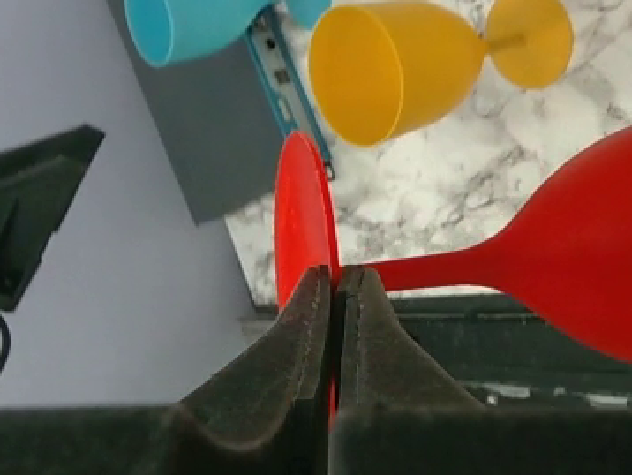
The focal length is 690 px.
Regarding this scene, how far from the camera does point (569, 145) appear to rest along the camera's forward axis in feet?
1.584

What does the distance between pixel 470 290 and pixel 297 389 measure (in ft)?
1.820

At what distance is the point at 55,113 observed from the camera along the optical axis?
91.7 centimetres

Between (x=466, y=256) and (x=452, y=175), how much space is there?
0.420 meters

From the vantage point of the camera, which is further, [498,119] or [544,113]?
[498,119]

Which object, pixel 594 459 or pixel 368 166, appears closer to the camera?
pixel 594 459

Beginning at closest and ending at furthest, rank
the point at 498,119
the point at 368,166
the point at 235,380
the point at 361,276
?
the point at 235,380, the point at 361,276, the point at 498,119, the point at 368,166

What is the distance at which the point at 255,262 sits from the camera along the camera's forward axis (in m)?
0.944

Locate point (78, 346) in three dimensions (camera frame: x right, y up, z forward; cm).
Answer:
(-29.6, -13.6, 90.8)

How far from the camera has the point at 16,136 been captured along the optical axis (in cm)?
89.1

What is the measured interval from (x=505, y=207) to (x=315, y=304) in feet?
1.526

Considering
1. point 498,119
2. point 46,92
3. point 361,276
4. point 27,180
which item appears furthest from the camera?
point 46,92

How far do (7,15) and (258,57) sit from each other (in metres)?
0.407

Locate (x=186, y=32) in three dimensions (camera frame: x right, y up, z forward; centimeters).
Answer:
(-10.4, 16.5, 55.5)

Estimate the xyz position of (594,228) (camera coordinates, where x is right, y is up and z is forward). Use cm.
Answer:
(7.1, 0.2, 17.1)

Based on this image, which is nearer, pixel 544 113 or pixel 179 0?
pixel 544 113

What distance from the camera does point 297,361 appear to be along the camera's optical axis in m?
0.092

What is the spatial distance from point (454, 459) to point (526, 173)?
0.518 meters

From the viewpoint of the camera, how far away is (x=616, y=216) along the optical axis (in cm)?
17.0

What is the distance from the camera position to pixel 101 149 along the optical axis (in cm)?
94.4

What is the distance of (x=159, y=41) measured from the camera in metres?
0.600

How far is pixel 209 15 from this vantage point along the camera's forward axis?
1.858 feet

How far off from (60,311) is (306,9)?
0.499m
